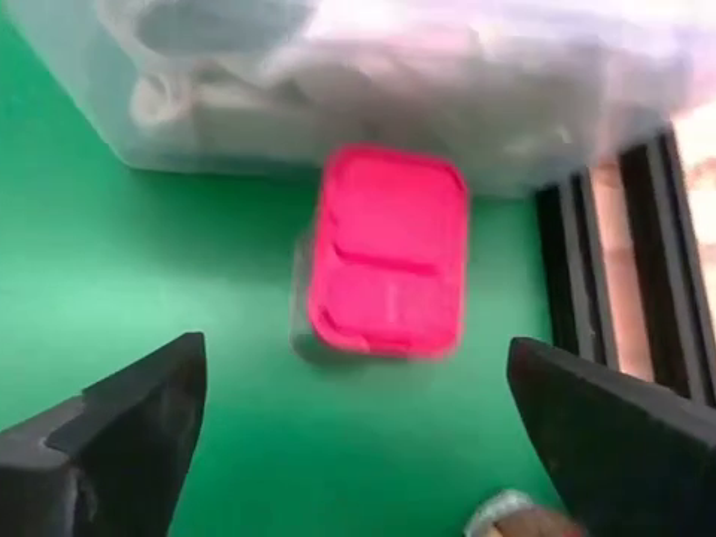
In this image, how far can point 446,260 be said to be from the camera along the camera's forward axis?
0.155m

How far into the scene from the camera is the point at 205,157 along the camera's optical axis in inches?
8.20

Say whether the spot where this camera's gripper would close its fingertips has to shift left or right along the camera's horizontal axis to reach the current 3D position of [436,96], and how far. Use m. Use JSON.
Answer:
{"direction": "right", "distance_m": 0.023}

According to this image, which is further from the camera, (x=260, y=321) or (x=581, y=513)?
(x=260, y=321)

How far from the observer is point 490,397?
236 mm

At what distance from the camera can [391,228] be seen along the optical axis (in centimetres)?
15.3

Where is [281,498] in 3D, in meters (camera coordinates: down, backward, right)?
(0.098, -0.203, -0.033)

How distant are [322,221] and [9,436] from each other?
0.105 metres

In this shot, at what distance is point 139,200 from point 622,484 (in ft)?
0.690

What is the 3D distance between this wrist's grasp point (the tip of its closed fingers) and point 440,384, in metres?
0.132

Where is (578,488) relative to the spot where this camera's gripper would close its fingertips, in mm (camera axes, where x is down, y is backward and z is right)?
(19, 22, 36)

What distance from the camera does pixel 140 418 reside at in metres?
0.072

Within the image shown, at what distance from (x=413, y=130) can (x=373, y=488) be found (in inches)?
5.94

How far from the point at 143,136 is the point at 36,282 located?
8.0cm

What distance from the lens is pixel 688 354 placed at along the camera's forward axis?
238mm

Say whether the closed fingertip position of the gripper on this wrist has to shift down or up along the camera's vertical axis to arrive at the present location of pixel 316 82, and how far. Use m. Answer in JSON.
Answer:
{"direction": "up", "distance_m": 0.076}

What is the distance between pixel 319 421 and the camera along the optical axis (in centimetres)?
21.5

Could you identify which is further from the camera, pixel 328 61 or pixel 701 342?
pixel 701 342

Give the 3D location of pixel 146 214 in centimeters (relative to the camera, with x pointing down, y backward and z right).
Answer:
(-2.5, -21.8, -9.7)

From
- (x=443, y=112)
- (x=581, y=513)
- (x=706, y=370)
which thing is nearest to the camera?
(x=581, y=513)

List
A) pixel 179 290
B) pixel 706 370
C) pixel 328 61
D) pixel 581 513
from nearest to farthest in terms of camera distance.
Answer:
pixel 581 513 < pixel 328 61 < pixel 179 290 < pixel 706 370

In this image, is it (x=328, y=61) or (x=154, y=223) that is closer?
(x=328, y=61)

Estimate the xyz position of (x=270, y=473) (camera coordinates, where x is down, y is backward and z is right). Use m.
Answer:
(0.087, -0.205, -0.037)

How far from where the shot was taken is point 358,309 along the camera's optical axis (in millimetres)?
146

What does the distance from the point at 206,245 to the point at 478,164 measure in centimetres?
12.6

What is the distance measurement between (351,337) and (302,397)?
0.082 m

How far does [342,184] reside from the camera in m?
0.152
